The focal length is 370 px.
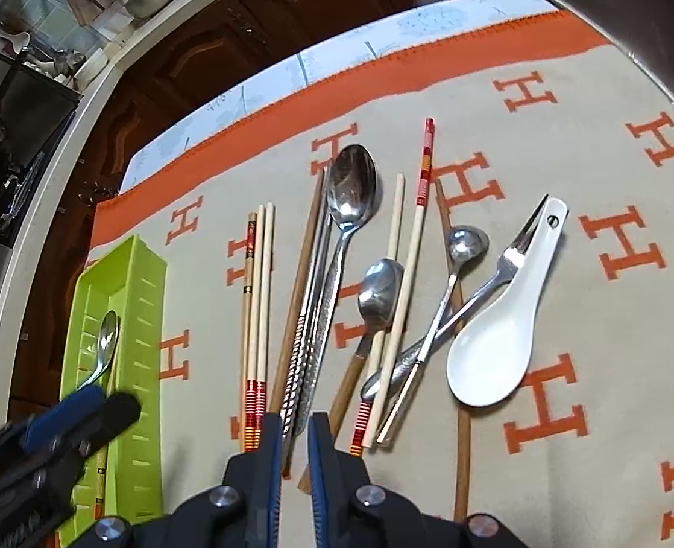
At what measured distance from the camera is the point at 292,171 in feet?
1.04

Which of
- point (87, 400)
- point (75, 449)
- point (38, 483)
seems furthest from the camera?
point (87, 400)

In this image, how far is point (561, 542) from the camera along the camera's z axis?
0.398 feet

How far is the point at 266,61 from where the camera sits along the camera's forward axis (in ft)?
2.69

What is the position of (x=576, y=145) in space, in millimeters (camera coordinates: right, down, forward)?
(173, -98, 214)

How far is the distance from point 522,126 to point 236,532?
0.29 meters

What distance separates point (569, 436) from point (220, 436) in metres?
0.22

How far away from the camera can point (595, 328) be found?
0.17 meters

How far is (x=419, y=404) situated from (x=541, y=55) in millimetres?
323

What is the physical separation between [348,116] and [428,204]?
0.13 metres

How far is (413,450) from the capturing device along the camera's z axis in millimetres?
179

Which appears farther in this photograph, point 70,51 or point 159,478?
point 70,51

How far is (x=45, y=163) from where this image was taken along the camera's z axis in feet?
1.87

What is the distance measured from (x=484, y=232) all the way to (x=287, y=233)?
147mm

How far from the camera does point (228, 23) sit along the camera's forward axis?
0.70m

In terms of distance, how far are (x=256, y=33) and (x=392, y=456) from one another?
91.2 centimetres

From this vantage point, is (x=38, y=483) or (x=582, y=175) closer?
(x=38, y=483)

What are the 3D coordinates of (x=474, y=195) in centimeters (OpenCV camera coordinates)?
(9.2, -5.4, 23.2)

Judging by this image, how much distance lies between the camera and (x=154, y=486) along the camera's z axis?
225 mm

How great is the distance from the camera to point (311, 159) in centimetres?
31.4

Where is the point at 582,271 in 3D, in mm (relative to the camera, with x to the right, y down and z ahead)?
(143, -7, 181)

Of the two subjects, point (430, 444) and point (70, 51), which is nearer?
point (430, 444)

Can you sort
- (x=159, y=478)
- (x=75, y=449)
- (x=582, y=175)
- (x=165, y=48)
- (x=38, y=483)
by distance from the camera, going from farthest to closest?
1. (x=165, y=48)
2. (x=159, y=478)
3. (x=582, y=175)
4. (x=75, y=449)
5. (x=38, y=483)
